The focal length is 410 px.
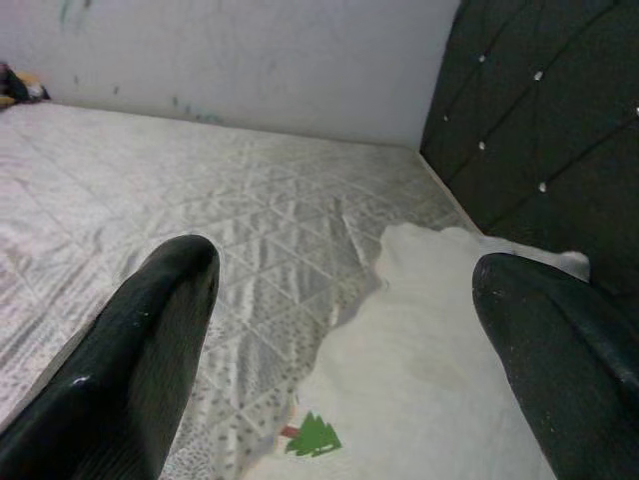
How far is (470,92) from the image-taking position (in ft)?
3.44

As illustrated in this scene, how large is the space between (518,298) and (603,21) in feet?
2.56

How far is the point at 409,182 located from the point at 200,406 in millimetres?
857

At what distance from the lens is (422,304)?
1.468 ft

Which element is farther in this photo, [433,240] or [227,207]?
[227,207]

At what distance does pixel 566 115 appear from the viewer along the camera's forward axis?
0.70 m

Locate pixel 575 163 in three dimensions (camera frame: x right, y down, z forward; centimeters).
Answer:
(40.8, -12.6, 66.9)

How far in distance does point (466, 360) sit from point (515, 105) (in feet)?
2.19

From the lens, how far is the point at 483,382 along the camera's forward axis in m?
0.35

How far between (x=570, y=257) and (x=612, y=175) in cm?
13.2

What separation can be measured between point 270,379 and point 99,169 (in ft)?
2.28

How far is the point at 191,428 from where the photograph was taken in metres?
0.44

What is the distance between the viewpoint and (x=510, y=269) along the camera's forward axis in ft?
0.28

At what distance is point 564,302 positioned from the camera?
71 mm

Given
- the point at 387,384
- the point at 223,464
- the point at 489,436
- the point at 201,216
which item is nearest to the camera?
the point at 489,436

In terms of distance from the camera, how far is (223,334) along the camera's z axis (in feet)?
1.85

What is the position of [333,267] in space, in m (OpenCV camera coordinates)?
(0.016, 0.048, 0.747)

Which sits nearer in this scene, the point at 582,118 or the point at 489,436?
the point at 489,436

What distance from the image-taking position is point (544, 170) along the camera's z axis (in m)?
0.74

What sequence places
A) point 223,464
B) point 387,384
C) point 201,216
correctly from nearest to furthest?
1. point 387,384
2. point 223,464
3. point 201,216

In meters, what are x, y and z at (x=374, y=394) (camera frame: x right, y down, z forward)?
(0.042, 0.131, 0.350)

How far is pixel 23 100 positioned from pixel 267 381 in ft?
4.00

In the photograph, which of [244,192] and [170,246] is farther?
[244,192]
